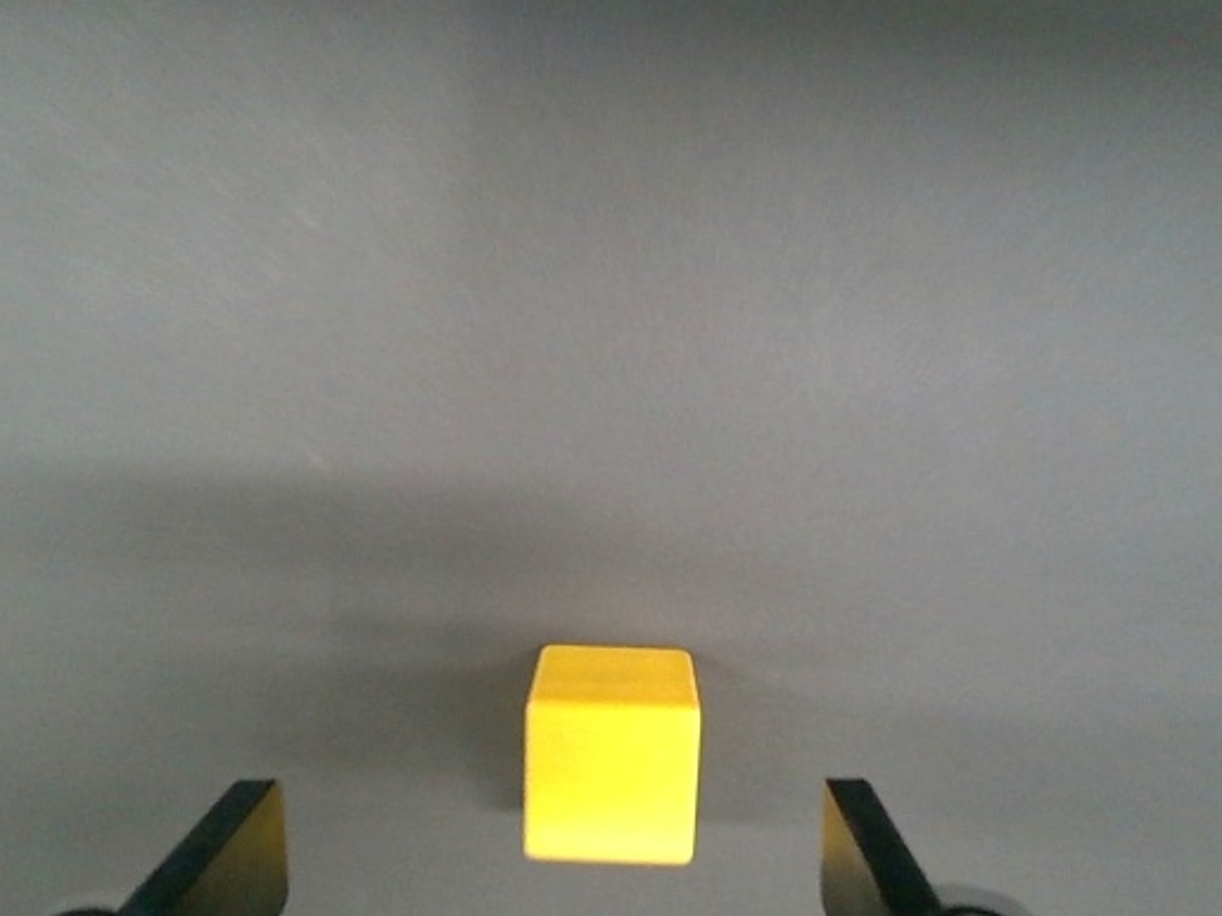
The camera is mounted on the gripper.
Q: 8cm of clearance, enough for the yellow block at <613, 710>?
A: yes
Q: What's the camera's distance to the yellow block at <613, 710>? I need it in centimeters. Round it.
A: 26
